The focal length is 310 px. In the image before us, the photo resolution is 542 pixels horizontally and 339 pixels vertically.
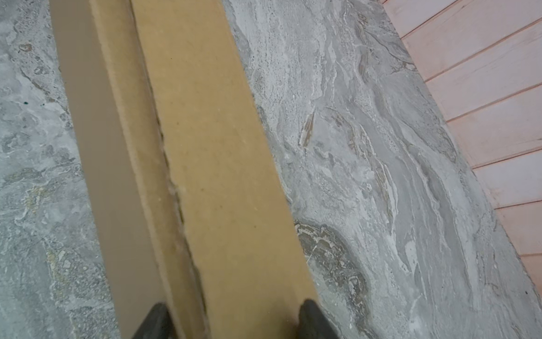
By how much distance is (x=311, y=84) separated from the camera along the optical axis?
0.386 m

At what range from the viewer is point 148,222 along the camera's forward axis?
83 millimetres

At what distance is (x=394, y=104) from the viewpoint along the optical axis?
46.9cm

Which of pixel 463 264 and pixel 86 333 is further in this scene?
pixel 463 264

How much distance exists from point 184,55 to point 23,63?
0.207 meters

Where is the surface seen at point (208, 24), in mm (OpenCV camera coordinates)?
(-23, -49, 107)

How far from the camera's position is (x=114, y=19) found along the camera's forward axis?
0.292 ft

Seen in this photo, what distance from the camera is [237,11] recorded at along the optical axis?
1.149 feet

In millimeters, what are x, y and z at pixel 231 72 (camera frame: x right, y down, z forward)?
(-15, -33, 108)

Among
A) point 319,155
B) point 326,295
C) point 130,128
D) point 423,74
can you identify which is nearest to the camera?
point 130,128

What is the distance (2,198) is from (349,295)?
1.012ft

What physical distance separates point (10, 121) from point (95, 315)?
0.469 ft

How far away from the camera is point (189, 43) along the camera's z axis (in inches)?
3.92

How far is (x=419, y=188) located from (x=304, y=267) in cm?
38.2

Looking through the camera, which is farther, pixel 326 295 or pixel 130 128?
pixel 326 295

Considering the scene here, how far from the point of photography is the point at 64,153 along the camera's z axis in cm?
21.9

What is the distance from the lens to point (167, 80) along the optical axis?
9.1cm

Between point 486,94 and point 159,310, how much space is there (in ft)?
1.789

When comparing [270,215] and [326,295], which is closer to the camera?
[270,215]

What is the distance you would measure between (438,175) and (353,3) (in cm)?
27.0

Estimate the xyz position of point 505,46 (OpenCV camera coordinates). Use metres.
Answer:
(0.315, -0.160, 0.456)

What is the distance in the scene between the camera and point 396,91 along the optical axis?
0.480 m

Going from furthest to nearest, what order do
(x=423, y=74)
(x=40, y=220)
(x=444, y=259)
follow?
(x=423, y=74) → (x=444, y=259) → (x=40, y=220)
